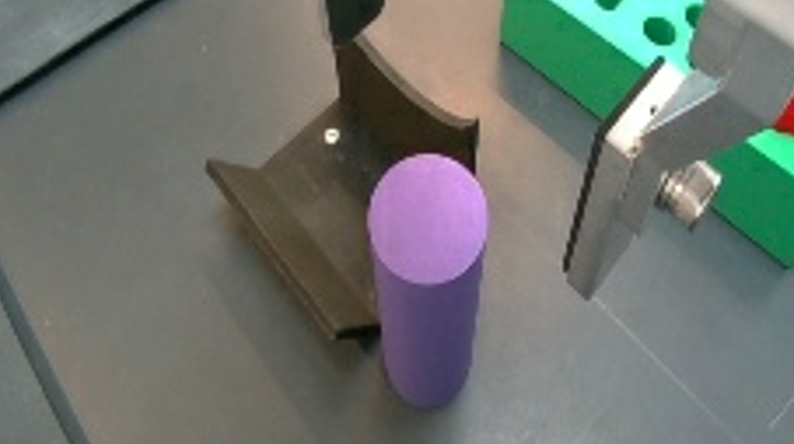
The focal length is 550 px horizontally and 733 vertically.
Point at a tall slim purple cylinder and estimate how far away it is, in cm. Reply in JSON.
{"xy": [428, 215], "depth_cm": 22.6}
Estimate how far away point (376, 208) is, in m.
0.228
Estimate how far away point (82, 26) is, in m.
0.407
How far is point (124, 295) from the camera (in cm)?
32.2
